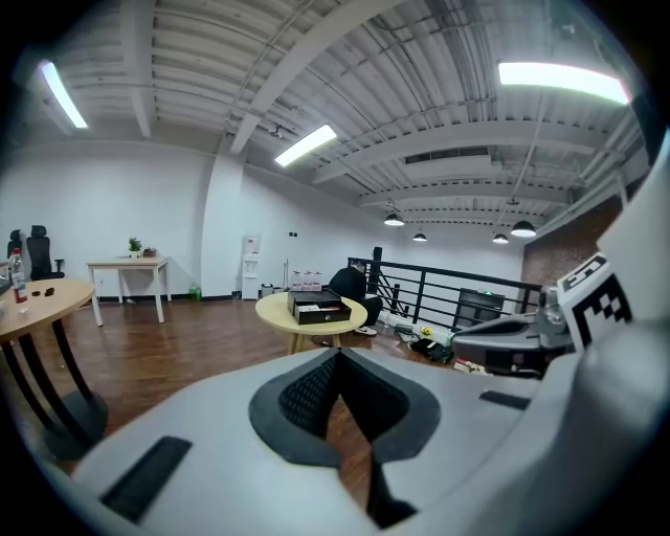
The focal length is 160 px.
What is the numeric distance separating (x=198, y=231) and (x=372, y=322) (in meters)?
3.173

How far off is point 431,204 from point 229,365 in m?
5.898

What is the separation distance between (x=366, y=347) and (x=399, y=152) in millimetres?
2769

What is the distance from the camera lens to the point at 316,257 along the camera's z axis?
13.239 ft

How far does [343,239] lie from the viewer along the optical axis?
15.132 feet

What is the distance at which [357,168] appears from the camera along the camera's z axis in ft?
8.670

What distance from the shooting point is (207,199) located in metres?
2.048

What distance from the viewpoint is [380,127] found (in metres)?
1.815

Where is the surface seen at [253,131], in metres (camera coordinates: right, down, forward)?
(-1.438, -2.382, 2.013)

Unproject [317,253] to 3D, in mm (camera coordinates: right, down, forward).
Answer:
(-510, -402, 4050)

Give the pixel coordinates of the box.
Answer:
(319,306)

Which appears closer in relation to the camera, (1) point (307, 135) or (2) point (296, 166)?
(1) point (307, 135)

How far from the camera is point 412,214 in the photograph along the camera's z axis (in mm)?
5203

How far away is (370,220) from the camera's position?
211.34 inches

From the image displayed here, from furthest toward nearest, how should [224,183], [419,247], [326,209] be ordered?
[419,247]
[326,209]
[224,183]

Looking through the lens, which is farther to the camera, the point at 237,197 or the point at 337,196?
the point at 337,196

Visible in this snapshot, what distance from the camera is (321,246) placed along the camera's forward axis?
13.473ft

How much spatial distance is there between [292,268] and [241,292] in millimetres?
1251
